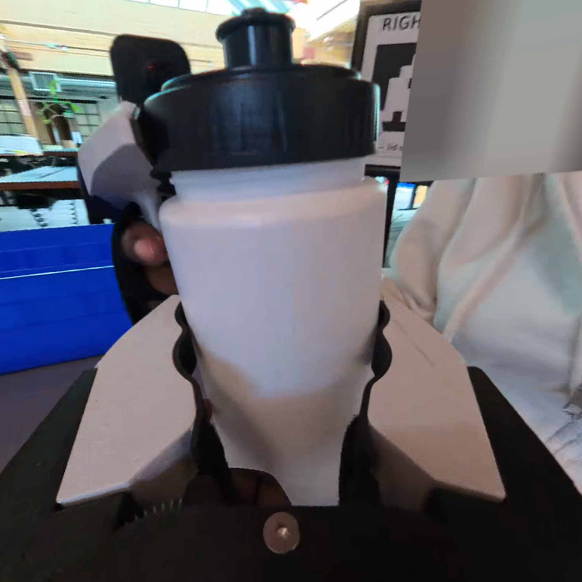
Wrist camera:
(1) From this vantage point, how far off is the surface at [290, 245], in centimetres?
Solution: 7.8 centimetres
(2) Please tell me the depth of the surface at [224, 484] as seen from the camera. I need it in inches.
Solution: 4.1 inches
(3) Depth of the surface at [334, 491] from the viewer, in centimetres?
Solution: 12.2 centimetres
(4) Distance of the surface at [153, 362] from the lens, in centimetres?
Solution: 8.7 centimetres
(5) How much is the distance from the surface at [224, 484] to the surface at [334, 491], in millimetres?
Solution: 48 millimetres
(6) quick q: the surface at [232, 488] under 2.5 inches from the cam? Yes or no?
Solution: no
